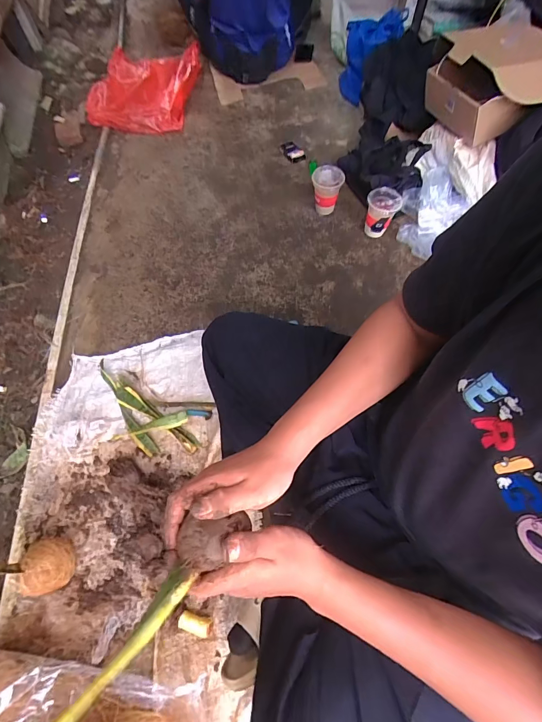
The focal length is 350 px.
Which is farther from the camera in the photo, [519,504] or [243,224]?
[243,224]

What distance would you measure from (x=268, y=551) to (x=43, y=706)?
505mm

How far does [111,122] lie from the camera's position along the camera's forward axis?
4.222 feet

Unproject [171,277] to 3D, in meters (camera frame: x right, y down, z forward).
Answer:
(-0.281, -0.237, 1.004)

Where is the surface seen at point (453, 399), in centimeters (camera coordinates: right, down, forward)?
(16.1, 3.4, 31.2)

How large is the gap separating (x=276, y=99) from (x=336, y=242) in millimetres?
873

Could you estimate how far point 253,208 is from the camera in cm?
111.9

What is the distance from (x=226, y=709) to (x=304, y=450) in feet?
1.672

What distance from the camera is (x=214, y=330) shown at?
0.606 meters

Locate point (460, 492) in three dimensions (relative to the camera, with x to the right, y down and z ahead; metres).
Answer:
(0.176, 0.122, 0.328)

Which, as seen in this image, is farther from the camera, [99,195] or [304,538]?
[99,195]

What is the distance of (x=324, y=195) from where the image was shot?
1.058 m

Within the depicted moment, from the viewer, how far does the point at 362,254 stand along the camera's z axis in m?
1.034

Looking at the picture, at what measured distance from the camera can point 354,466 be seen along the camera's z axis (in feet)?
1.639

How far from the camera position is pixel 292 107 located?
5.015 feet

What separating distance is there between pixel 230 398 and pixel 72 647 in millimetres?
501

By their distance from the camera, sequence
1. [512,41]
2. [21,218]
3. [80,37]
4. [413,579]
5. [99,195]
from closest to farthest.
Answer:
[413,579], [512,41], [21,218], [99,195], [80,37]

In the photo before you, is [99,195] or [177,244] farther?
[99,195]

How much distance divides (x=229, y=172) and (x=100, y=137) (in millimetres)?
486

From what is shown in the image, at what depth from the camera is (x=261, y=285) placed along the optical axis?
38.71 inches

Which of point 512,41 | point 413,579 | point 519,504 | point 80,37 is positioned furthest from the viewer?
point 80,37

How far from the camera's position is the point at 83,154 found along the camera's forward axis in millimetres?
1247

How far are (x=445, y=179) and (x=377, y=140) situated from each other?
0.293 m
